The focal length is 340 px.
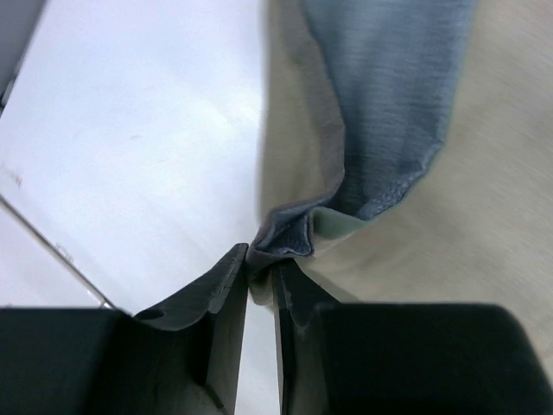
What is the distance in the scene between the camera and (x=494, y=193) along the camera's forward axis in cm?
16.5

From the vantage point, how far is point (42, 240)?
11.19 inches

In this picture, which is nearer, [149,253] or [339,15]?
[339,15]

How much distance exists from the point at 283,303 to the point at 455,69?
13.5 cm

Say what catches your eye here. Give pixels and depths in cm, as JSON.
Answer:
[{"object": "placemat", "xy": [294, 232], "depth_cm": 15.7}, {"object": "table", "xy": [130, 130], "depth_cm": 22.0}]

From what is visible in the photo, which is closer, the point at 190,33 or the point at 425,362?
the point at 425,362

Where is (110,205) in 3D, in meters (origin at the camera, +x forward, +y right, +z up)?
(0.248, -0.120, 0.006)

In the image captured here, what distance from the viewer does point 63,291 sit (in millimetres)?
297

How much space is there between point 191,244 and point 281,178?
0.08m

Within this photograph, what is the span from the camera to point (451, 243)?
7.21 inches

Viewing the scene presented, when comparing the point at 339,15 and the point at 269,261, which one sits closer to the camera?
the point at 269,261

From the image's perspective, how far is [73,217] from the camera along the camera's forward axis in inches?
10.41

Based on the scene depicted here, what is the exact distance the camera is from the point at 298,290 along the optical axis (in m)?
0.09

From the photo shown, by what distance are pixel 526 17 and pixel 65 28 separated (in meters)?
0.25

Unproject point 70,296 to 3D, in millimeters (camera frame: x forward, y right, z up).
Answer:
(296, -180, -74)

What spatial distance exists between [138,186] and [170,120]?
0.181ft

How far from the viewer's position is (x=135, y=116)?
0.21m

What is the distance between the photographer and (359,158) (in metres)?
0.18
